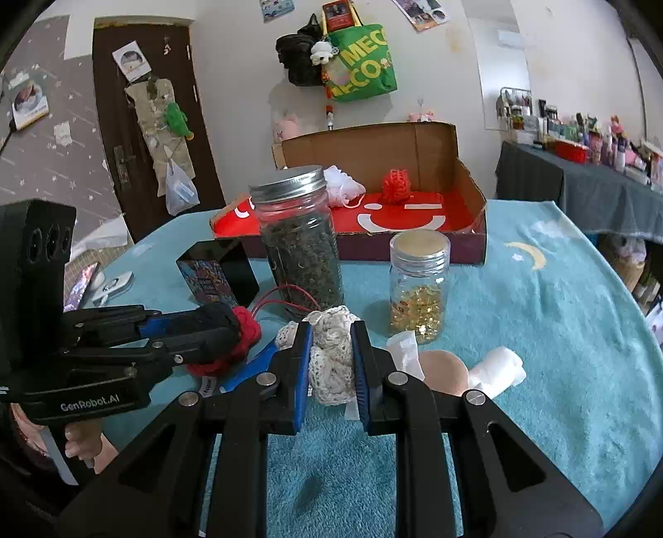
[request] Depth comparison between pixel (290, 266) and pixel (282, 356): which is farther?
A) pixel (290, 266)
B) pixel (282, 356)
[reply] A
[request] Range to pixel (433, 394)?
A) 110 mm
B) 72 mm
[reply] B
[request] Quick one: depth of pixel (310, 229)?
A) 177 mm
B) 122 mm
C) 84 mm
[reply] A
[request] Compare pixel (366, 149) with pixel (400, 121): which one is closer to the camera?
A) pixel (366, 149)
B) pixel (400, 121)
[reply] A
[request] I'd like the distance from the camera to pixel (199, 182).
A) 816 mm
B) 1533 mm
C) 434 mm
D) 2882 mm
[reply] B
